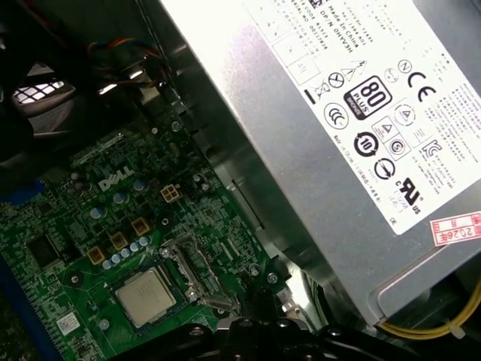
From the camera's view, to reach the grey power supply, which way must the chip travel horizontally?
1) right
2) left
1
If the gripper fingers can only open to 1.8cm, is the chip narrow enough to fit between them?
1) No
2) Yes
1
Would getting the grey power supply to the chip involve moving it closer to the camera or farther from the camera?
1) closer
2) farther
2
